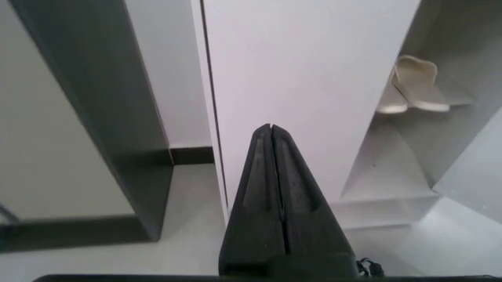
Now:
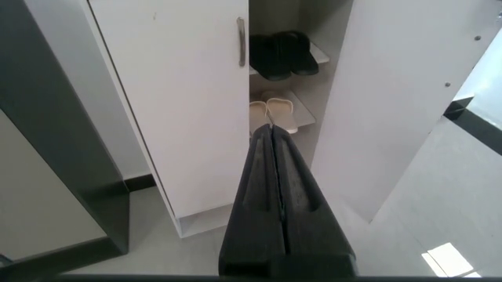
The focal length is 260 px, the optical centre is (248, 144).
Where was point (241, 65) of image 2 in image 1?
out of view
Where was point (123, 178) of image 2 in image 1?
[170, 146]
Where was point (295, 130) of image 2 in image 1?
[446, 108]
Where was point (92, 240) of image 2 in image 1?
[116, 215]
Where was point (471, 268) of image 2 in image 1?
out of view
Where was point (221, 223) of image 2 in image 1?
hidden
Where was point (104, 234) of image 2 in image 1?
[132, 211]
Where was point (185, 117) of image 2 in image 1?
[290, 32]
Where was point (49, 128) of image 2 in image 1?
[72, 29]
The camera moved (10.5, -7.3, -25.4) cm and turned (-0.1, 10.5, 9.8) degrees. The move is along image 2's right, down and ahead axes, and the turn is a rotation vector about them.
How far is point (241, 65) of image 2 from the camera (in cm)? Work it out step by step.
In image 1: out of view, so can't triangulate
Estimated depth ~ 50.5 cm
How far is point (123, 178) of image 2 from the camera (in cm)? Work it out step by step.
In image 1: (170, 146)
Lens distortion: small
Corrected for the turn = (170, 146) rotated by (0.1, -10.5, -9.8) degrees = (116, 164)
Disparity in y = 164 - 178 = -14 px
Pixels from centre = 164 - 144 = 20 px
Depth = (focal length * move down - pixels from centre * move ahead) / disparity = (260 * (-7.3) - 20 * (-25.4)) / (-14) = (-1898 - (-508)) / (-14) = -1390 / (-14) = 99.3 cm
